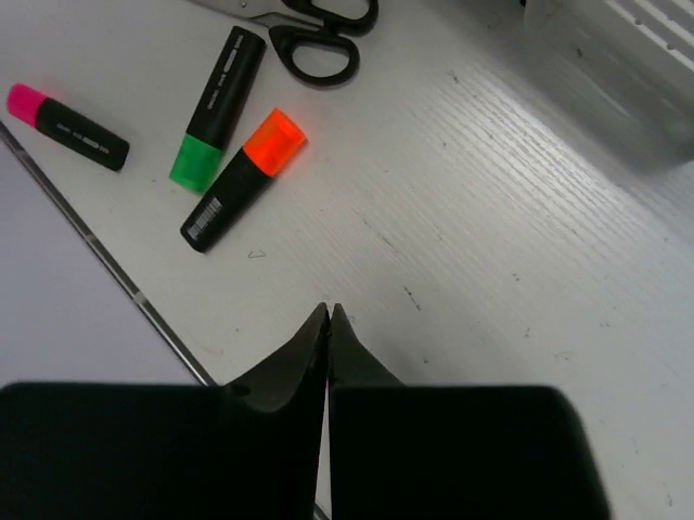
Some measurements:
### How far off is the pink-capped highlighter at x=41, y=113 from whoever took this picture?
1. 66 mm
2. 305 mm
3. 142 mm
2. 305 mm

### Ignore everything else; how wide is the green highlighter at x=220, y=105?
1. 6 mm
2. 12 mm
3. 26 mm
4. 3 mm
3. 26 mm

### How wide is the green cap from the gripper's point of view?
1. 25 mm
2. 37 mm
1. 25 mm

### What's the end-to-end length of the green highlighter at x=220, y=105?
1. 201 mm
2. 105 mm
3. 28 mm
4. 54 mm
2. 105 mm

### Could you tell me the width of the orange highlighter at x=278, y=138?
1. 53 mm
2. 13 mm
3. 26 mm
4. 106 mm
3. 26 mm

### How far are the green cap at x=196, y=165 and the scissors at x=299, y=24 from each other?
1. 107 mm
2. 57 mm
1. 107 mm

